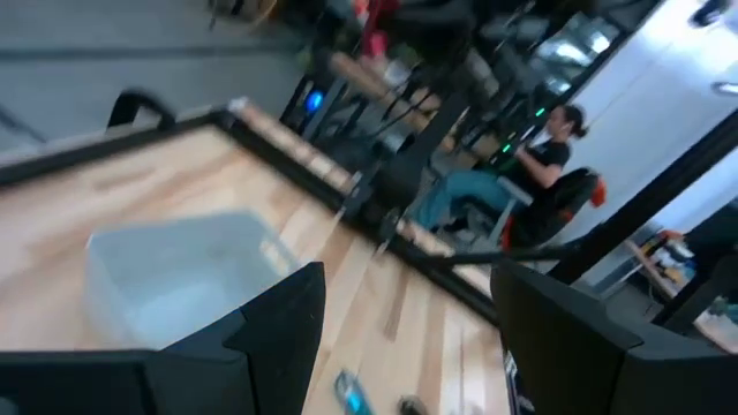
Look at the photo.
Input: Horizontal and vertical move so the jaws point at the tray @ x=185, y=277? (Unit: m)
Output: 0.235 m to the left and 0.170 m down
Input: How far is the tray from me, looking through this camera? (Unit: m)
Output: 0.443 m
